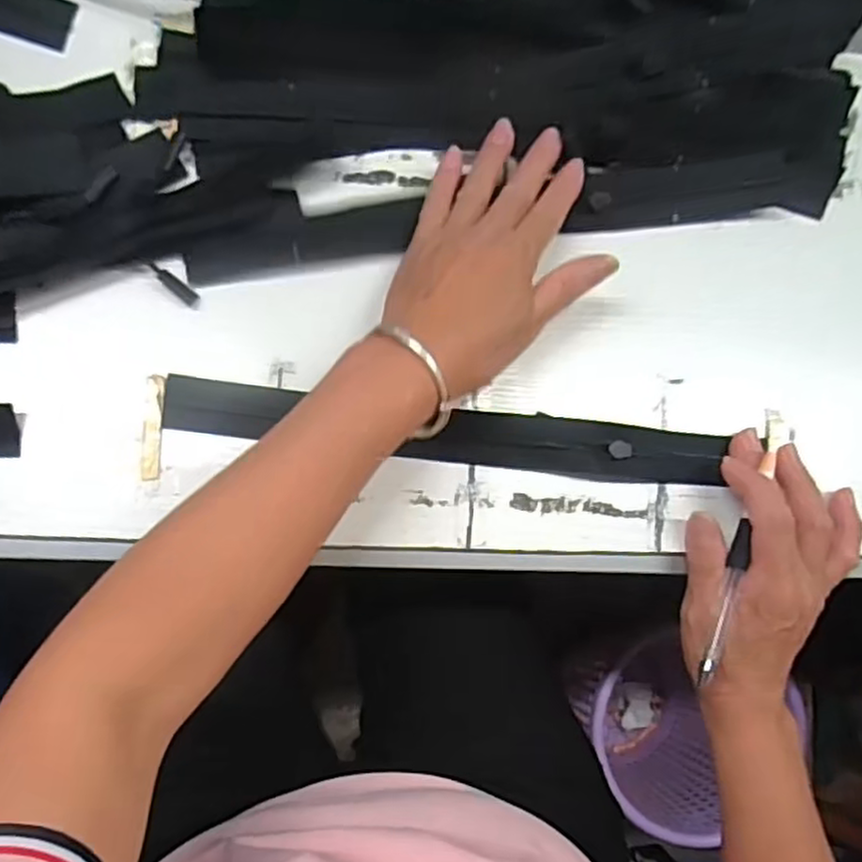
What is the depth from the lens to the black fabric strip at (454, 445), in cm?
40.8
